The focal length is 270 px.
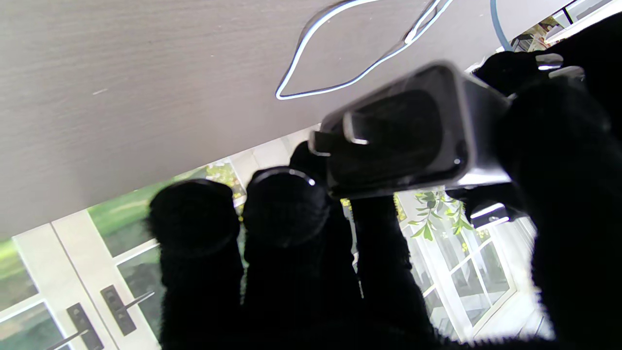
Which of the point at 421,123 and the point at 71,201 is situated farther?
the point at 71,201

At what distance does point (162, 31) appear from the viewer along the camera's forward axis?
14.5 centimetres

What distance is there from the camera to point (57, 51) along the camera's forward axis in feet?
0.411

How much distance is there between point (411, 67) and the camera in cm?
49.3

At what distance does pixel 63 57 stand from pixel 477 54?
81.2 centimetres

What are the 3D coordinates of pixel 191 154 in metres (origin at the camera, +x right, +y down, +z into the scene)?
(-0.177, -0.026, 0.370)

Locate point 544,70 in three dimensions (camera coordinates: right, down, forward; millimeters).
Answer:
(116, -52, 134)

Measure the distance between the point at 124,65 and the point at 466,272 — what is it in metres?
0.844

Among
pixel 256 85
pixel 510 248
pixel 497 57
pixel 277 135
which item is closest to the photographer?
pixel 497 57

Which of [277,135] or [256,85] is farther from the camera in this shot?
[277,135]

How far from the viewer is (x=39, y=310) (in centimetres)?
34.2

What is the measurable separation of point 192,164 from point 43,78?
0.290 meters

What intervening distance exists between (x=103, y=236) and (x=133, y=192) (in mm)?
73

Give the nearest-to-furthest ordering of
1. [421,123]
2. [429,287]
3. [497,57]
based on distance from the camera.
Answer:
1. [421,123]
2. [497,57]
3. [429,287]

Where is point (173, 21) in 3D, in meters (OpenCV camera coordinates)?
(-0.078, -0.082, 0.143)

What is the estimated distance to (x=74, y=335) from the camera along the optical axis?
1.152 ft

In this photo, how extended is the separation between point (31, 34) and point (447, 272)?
81.2cm

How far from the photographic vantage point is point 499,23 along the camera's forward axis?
18.84 inches

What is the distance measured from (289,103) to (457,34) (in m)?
0.296

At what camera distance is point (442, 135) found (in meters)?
0.063

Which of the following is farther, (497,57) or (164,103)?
(164,103)

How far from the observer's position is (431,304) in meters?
0.654

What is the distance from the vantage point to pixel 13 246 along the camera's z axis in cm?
34.3
